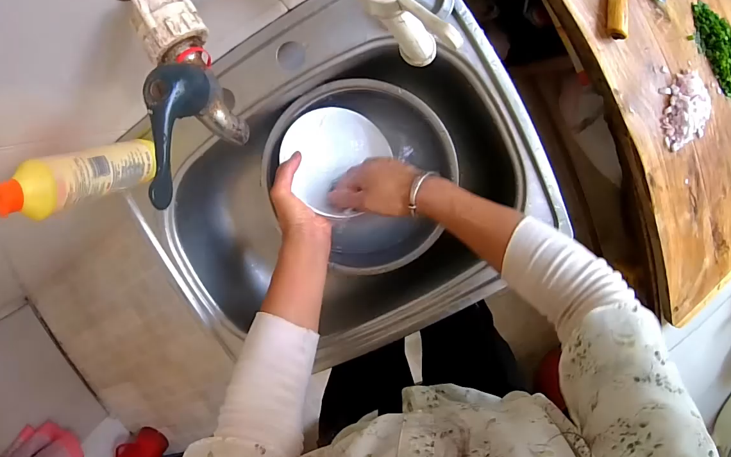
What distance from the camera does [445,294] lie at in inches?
18.89

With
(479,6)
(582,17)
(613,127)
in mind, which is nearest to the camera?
(582,17)

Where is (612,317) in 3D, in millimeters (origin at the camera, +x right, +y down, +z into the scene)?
(195, 68, 258)

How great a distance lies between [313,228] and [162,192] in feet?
1.016

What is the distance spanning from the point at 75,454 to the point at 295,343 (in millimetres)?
1492

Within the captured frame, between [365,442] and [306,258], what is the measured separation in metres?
0.220

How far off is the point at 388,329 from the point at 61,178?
0.400 metres

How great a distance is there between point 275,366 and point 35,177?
0.284 metres

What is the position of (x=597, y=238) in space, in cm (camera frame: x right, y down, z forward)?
(74.2, 3.9, 109.6)

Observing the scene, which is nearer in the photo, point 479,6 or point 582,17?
point 582,17

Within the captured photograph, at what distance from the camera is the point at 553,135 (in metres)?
1.036

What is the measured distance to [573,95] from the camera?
80.9 cm

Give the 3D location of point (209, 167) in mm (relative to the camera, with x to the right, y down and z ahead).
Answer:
(-211, -84, 504)

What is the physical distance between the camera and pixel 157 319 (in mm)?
1337

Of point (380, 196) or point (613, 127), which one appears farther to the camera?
point (613, 127)

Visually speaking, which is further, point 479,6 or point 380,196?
point 479,6

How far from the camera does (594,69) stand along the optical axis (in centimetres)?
44.0

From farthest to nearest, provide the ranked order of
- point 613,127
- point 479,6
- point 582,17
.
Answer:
point 479,6, point 613,127, point 582,17

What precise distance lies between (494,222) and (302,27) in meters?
0.287

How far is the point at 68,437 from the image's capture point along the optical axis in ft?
3.612

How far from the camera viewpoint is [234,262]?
0.562 meters

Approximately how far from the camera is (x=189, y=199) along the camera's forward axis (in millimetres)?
485

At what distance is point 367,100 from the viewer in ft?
1.649
